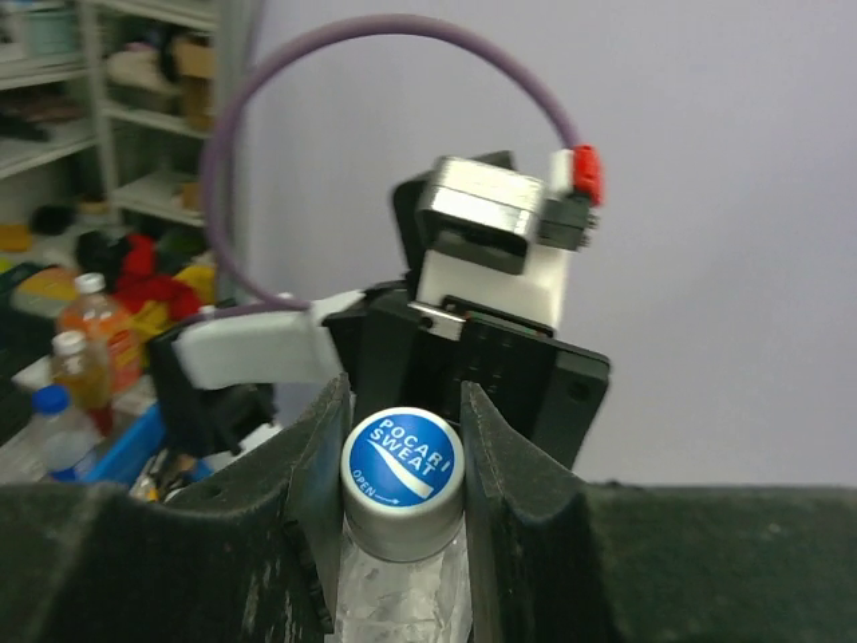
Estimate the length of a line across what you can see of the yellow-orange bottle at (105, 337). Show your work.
Real size ≈ 16.9 cm
Opposite edges: (77, 298), (136, 380)
Apparent size = sqrt((136 - 77)^2 + (380 - 298)^2) = 101 px
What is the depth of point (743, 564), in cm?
3.0
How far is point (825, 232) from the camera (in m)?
0.549
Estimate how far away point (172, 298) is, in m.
2.054
